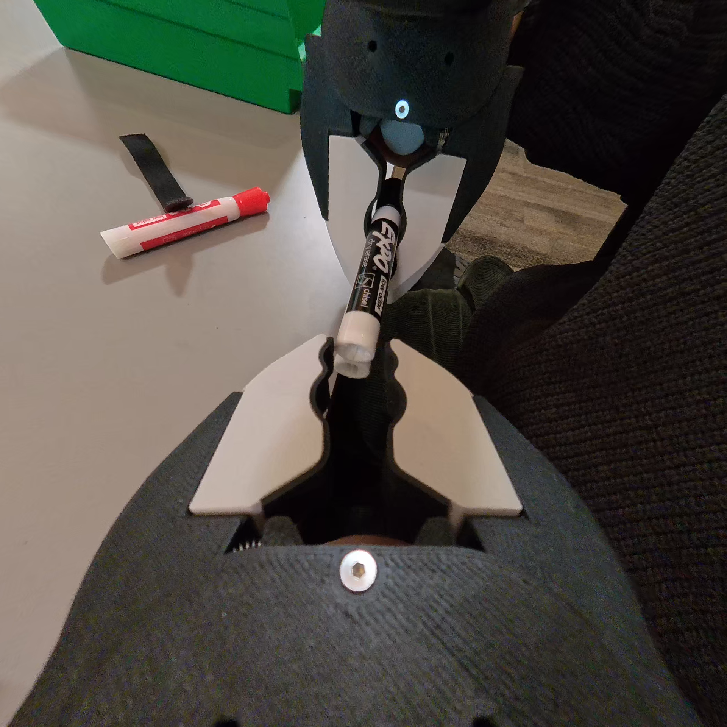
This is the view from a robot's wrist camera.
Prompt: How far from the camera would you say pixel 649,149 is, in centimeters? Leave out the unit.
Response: 21.5

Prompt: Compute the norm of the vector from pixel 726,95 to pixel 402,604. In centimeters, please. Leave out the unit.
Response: 25.4

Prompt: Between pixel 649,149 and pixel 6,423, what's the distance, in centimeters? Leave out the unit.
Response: 43.6

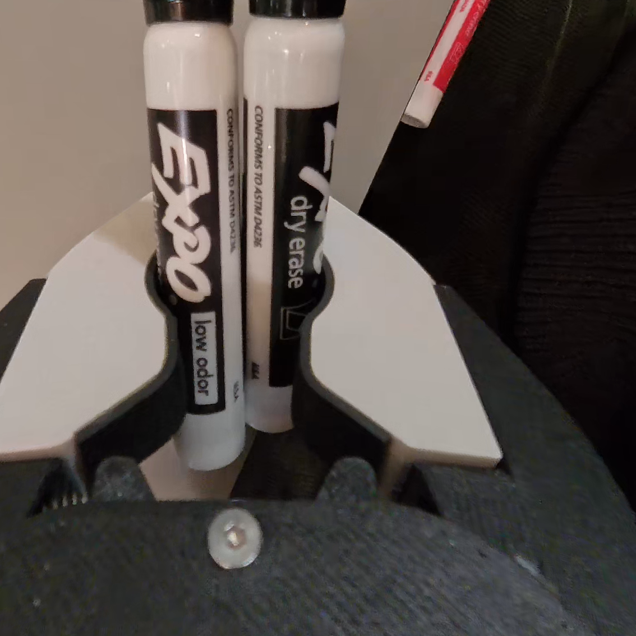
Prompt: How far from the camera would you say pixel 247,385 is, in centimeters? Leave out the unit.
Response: 10.8

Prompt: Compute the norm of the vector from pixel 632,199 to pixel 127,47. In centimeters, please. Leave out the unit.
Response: 19.6

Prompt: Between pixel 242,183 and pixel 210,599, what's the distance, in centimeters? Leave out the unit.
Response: 6.4

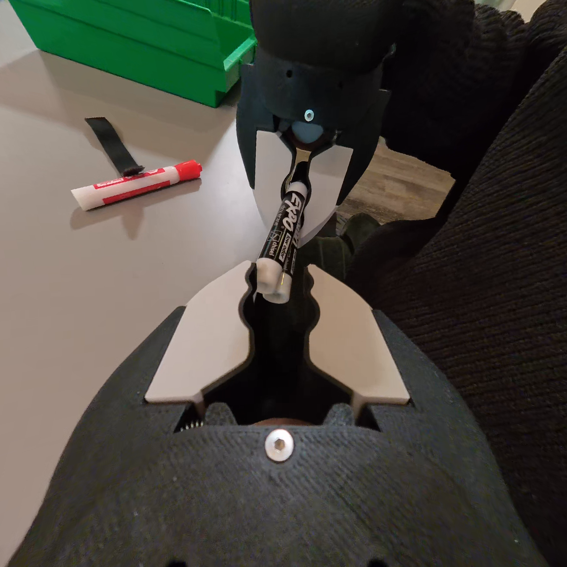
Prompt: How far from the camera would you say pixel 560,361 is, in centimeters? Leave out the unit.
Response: 12.5

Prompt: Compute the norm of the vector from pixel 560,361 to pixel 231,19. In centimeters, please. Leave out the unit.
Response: 61.2

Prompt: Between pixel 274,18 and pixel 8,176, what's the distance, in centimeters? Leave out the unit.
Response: 30.3

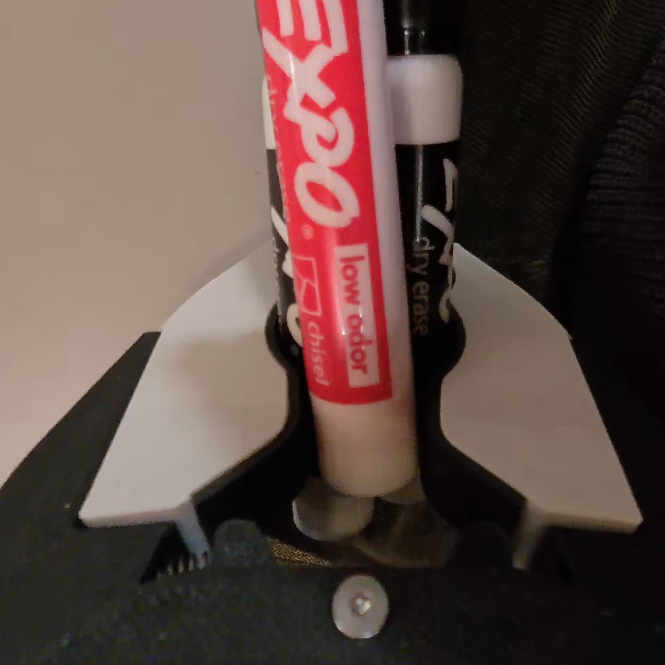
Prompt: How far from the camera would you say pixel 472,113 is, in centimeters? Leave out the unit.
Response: 19.0

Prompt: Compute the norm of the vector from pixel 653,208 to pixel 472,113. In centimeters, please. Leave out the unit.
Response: 8.2

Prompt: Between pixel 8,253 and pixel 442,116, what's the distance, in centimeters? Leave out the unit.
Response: 12.8

